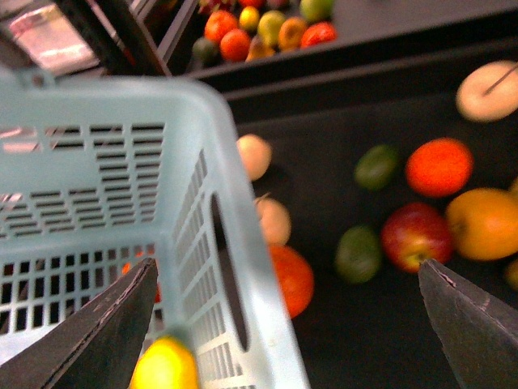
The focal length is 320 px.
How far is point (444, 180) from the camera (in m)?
0.435
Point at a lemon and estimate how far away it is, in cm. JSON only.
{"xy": [166, 369], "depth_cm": 28.9}
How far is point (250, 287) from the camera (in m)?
0.171
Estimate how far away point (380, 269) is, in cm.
42.4
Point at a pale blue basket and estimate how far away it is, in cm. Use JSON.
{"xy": [244, 235], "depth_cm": 18.5}
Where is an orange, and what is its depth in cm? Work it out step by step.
Pixel: (437, 166)
Edge pixels: (427, 143), (452, 194)
Size in the image = √((452 - 427)² + (194 - 143)²) = 57 px
True size ≈ 8.2 cm
Depth = focal length · true size / size in the image = 320 · 8.2 / 57 = 46.0 cm
